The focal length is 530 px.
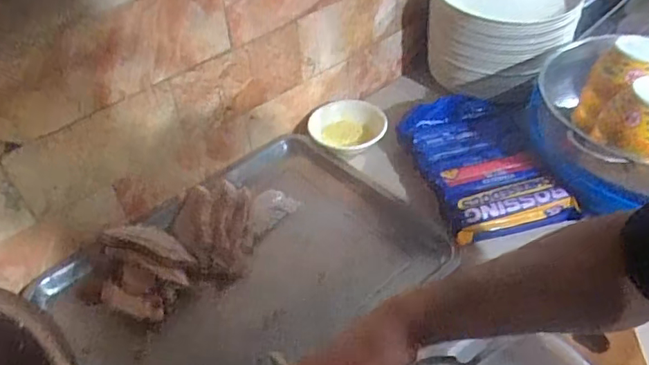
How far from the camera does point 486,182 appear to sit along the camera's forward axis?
0.694 m

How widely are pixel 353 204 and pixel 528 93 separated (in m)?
0.339

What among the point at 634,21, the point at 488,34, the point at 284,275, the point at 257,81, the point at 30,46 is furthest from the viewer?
the point at 634,21

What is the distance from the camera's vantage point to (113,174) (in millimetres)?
647

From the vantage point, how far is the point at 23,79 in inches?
20.46

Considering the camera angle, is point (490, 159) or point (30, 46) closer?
point (30, 46)

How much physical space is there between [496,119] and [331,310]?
0.386 meters

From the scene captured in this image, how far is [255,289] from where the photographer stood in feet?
2.069

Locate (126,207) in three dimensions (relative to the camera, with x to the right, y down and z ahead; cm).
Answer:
(-25.2, 3.1, 67.8)

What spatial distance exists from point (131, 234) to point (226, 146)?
0.586ft

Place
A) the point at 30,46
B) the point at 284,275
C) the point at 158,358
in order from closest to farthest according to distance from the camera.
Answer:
the point at 30,46, the point at 158,358, the point at 284,275

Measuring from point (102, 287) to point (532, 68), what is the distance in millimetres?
697

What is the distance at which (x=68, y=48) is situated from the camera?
532 millimetres

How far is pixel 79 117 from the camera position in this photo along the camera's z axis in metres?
0.580

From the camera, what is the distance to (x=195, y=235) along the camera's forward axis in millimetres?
658

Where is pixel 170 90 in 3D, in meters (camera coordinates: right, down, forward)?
(-0.188, -0.113, 0.649)

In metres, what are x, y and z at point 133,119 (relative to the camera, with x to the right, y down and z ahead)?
(-0.228, -0.075, 0.637)

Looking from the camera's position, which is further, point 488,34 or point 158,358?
point 488,34

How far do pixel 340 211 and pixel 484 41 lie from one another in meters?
0.352

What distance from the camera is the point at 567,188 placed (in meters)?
0.671

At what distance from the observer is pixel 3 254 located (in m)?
0.605

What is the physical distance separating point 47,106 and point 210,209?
225 mm

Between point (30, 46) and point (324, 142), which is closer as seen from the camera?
point (30, 46)
